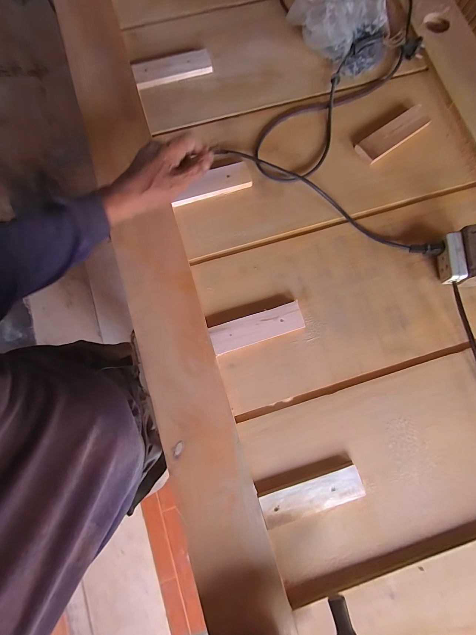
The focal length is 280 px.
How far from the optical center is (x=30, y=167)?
1474 millimetres

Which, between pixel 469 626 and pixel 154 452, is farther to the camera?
pixel 154 452

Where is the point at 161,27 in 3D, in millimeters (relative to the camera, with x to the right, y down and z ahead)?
(-158, -595, 568)

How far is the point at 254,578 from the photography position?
376 millimetres

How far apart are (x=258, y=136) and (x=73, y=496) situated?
24.00 inches

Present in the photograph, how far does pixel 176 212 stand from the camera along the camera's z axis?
0.486 metres

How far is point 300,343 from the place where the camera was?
0.453m

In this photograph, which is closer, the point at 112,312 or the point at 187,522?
the point at 187,522

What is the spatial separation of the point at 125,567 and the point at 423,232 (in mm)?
1606

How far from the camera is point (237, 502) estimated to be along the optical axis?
398 millimetres

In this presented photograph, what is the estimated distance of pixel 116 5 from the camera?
0.571 meters

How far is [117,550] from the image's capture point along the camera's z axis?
121.4cm

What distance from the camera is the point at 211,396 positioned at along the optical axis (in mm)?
426

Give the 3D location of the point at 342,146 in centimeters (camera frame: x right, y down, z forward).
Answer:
(19.4, -31.9, 51.5)

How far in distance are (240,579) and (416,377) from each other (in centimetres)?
39.0

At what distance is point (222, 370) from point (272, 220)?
0.912 ft

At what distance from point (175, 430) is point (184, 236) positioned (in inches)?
12.49

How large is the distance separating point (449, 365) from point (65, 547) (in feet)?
1.784

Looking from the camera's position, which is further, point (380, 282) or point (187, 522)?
point (380, 282)

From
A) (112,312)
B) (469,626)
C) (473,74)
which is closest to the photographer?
(469,626)

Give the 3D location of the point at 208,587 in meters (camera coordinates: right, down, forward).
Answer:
(-0.041, 0.366, 0.376)

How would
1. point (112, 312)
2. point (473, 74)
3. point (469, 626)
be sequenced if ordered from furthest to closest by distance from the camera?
point (112, 312) > point (473, 74) > point (469, 626)

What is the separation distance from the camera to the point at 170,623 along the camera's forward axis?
1.155 metres
